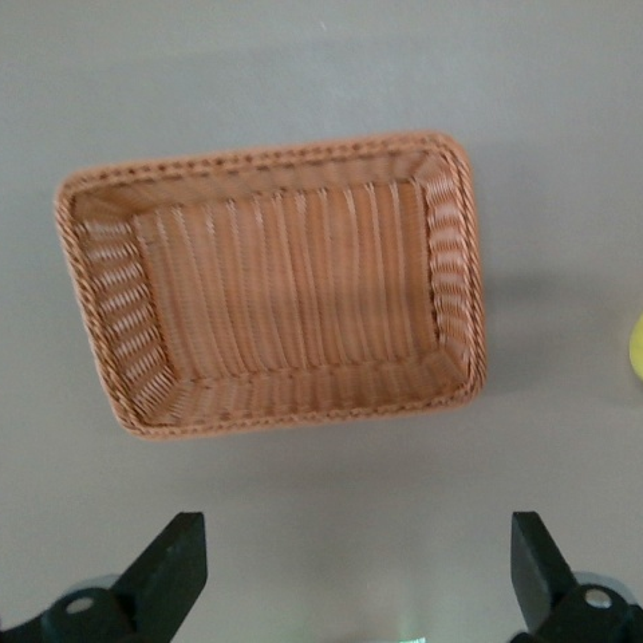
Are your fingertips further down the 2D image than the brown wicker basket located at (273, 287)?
yes
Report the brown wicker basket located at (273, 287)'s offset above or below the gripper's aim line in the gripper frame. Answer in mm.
71 mm up
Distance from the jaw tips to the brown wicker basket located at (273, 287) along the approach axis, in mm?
340 mm
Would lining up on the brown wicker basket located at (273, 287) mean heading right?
no
